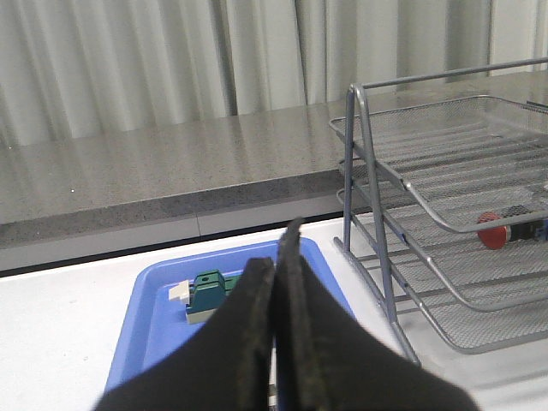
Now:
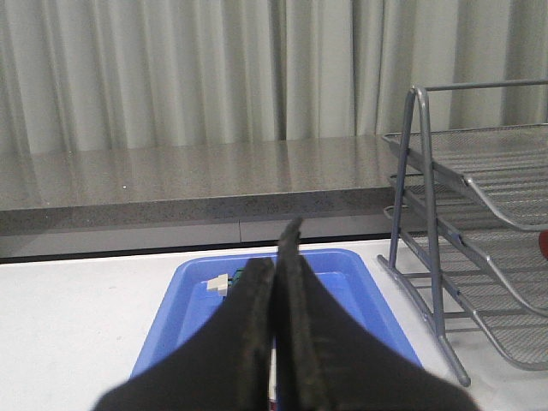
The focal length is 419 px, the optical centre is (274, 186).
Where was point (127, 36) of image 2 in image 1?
[54, 19]
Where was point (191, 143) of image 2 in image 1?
[139, 127]
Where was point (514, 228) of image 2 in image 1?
[450, 230]
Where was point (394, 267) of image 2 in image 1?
[349, 251]
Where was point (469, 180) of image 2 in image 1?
[408, 184]
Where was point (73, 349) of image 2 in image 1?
[40, 376]
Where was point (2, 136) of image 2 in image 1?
out of view
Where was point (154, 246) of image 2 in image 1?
[112, 249]
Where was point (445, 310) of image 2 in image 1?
[395, 294]
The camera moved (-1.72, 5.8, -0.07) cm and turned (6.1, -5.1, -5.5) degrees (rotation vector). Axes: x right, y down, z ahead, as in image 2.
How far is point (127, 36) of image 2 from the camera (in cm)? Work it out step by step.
In image 1: (54, 19)
Lens distortion: small
Without the rotation = (54, 19) rotated by (-6.1, 5.1, 5.5) degrees = (120, 57)
Parallax in y = 57 - 36 = 21 px
Pixels from centre = 57 - 186 = -129 px
Depth = (focal length * move down - pixels from centre * move ahead) / parallax = (419 * 5.8 - (-129) * (-0.07)) / 21 = (2430.2 - 9.03) / 21 = 2421.17 / 21 = 115.3 cm
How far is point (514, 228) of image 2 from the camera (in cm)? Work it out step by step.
In image 1: (450, 230)
Lens distortion: small
Without the rotation = (450, 230) rotated by (-6.1, 5.1, 5.5) degrees = (492, 298)
Parallax in y = 298 - 228 = 70 px
Pixels from centre = 298 - 186 = 112 px
Depth = (focal length * move down - pixels from centre * move ahead) / parallax = (419 * 5.8 - 112 * (-0.07)) / 70 = (2430.2 - (-7.84)) / 70 = 2438.04 / 70 = 34.8 cm
